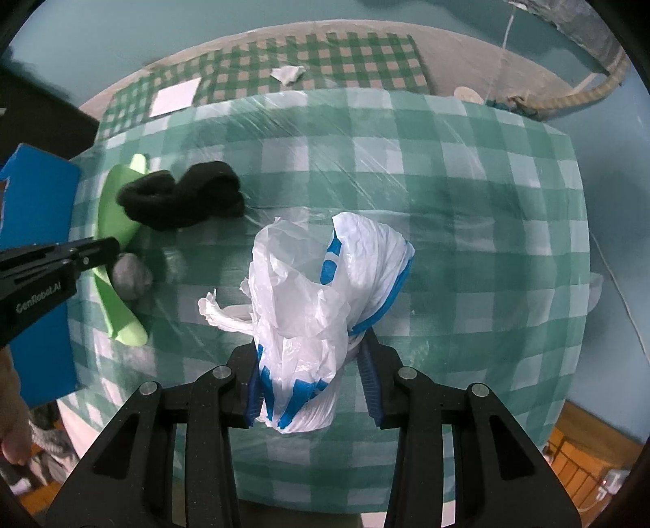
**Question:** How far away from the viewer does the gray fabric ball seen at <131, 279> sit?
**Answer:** roughly 15.6 centimeters

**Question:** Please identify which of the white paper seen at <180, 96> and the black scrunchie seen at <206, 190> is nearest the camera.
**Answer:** the black scrunchie

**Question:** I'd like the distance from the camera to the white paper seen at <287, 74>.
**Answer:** roughly 51.6 centimeters

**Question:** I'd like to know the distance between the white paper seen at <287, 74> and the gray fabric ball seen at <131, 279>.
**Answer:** roughly 62.2 centimeters

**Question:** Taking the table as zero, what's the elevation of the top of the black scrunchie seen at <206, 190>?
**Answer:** roughly 5.2 centimeters

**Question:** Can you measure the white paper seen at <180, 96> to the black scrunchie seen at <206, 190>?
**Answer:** roughly 72.8 centimeters

